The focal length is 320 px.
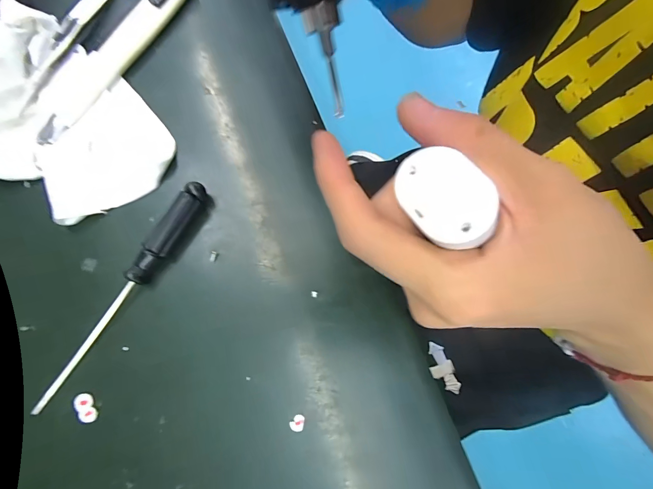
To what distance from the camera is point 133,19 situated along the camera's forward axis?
20.8cm

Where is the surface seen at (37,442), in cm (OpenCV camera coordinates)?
(-13.6, 9.4, 15.2)

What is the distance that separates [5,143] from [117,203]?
0.246 feet

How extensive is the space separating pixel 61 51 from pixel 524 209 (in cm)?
27.0

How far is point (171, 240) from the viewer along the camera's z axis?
169 millimetres

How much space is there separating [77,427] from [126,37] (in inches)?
8.93

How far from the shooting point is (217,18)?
22.9 cm

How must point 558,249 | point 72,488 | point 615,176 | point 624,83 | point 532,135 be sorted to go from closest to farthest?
point 558,249 < point 72,488 < point 624,83 < point 615,176 < point 532,135

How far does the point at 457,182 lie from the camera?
100 mm

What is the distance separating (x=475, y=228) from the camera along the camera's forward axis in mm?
96

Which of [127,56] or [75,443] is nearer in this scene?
[75,443]

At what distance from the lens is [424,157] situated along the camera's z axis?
106 millimetres

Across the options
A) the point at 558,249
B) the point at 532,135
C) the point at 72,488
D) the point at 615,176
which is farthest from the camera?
the point at 532,135

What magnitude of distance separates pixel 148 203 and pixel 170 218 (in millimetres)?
30

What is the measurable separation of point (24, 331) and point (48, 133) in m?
0.11

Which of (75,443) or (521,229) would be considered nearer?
(521,229)

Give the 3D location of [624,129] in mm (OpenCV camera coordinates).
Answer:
(168, -65, 182)

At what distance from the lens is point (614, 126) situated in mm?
185

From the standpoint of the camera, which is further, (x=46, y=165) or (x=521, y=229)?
(x=46, y=165)

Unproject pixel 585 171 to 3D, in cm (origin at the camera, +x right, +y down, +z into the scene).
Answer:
(17.0, -4.8, 21.1)

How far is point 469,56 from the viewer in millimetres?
297

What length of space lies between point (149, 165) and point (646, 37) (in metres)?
0.27

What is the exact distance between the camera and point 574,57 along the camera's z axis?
189 millimetres
